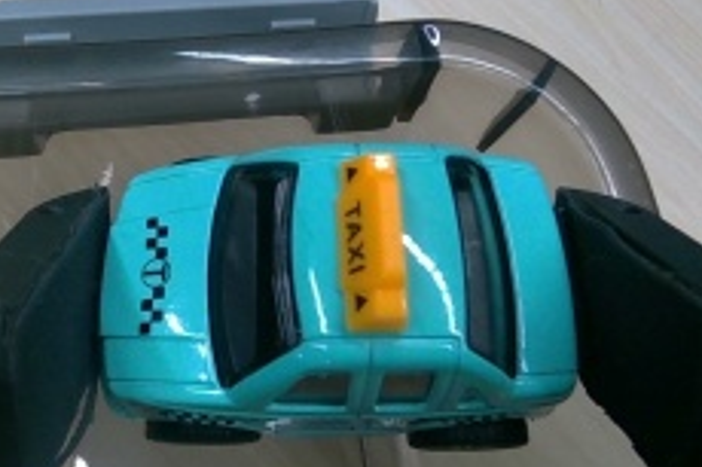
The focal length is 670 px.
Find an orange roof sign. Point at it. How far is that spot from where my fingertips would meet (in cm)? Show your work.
Where the fingertips would meet: at (326, 224), depth: about 11.2 cm
Orange roof sign: at (379, 245), depth: about 7.3 cm
Forward = object depth - fingertip depth = 7.3 - 11.2 = -3.9 cm
Right of the fingertips: about 0.3 cm
Down from the fingertips: about 0.0 cm
Total distance = sqrt(forward^2 + right^2 + down^2) = sqrt((-3.9)^2 + 0.3^2 + 0.0^2) = 3.9 cm
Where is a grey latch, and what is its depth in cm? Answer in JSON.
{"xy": [163, 16], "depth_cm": 13.7}
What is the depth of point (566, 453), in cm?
22.5
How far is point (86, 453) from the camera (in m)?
0.213
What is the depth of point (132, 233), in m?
0.086
